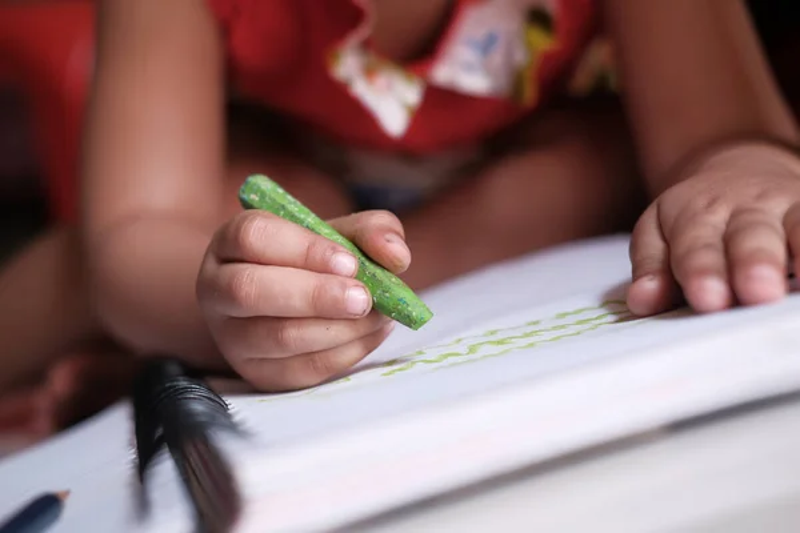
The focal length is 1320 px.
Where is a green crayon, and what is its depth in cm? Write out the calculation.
Position in the image: (368, 268)
Endpoints: (247, 179), (427, 321)
Apparent size = sqrt((427 - 247)^2 + (321 - 179)^2) = 229 px
True size ≈ 6.0 cm
Distance = focal length * true size / apparent size = 1320 * 6.0 / 229 = 34.6 cm
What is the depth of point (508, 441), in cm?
27.9
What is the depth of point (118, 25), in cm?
51.6
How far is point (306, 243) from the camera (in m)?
0.345
